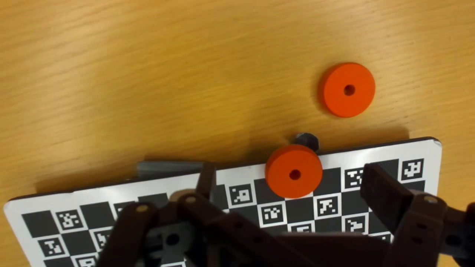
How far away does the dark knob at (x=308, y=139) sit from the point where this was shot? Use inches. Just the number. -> 7.5
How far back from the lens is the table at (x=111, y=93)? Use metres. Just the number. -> 0.187
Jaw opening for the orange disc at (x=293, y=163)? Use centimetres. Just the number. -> 3.7
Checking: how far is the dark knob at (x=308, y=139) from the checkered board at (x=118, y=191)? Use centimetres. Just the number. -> 13.4
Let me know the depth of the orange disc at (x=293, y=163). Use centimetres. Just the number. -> 17.2
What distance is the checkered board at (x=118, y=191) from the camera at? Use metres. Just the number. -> 0.184
